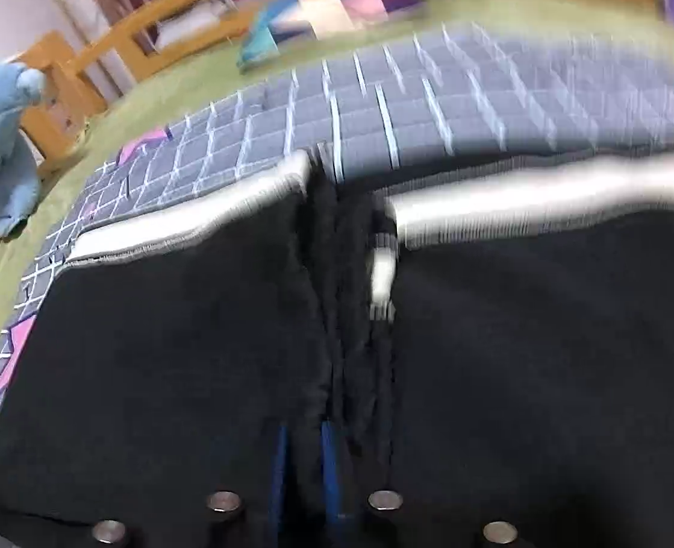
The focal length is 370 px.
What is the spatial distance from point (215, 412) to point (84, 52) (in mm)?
1206

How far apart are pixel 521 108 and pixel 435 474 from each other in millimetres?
287

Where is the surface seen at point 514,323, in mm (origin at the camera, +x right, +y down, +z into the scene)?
(75, 18, 144)

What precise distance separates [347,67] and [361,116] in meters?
0.185

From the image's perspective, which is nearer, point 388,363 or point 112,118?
point 388,363

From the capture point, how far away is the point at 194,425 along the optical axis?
0.144 meters

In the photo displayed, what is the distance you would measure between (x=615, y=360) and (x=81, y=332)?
0.303m

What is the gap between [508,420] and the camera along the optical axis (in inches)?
4.68

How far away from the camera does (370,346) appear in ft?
0.506

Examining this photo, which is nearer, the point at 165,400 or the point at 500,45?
the point at 165,400

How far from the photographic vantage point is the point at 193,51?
0.864 m

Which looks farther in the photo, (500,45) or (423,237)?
(500,45)

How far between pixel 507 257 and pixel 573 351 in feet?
0.182

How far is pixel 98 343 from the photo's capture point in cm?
19.6

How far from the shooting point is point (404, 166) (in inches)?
9.30

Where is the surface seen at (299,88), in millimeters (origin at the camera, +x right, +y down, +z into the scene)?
(-41, -233, 423)

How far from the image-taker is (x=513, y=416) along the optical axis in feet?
0.392

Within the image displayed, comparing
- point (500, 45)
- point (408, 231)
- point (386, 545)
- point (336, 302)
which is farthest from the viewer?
point (500, 45)

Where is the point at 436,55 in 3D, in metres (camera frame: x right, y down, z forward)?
(0.126, -0.273, 0.391)

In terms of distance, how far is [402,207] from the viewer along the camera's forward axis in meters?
0.207

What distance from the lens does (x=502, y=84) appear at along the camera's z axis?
0.292 meters

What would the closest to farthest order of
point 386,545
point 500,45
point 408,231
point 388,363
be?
point 386,545
point 388,363
point 408,231
point 500,45

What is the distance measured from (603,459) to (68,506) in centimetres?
24.5
